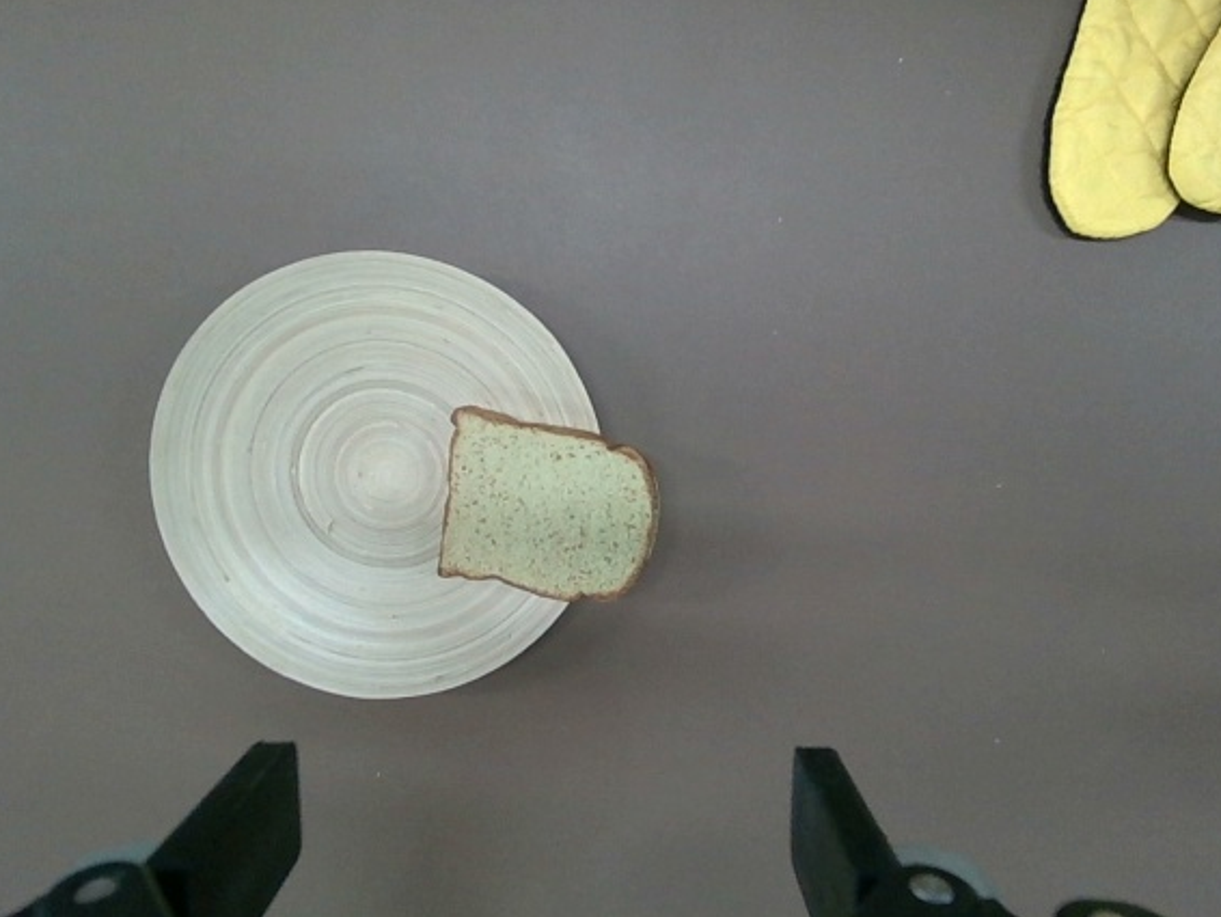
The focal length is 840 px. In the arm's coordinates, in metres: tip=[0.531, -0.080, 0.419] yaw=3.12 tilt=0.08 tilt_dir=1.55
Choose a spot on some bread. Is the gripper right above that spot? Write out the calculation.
Bread: at (549, 503)
Where the gripper would land: (586, 448)
Offset right in the image ≈ -0.025 m
Offset up in the image ≈ -0.038 m
Image right, in the arm's axes = (cos(yaw), sin(yaw)) = (cos(3.12), sin(3.12)) = (-1.000, 0.022)
Image up, in the arm's axes = (-sin(yaw), cos(yaw)) = (-0.022, -1.000)
Move = offset right * image right + offset up * image up = -0.025 * (-1.000, 0.022) + (-0.038) * (-0.022, -1.000) = (0.026, 0.037) m
Target = tip + move = (0.531, -0.080) + (0.026, 0.037) = (0.557, -0.043) m
Distance to move = sqrt(0.026^2 + 0.037^2) = 0.045 m
Lined up (within 0.02 m)? 0.045 >= 0.02, so no
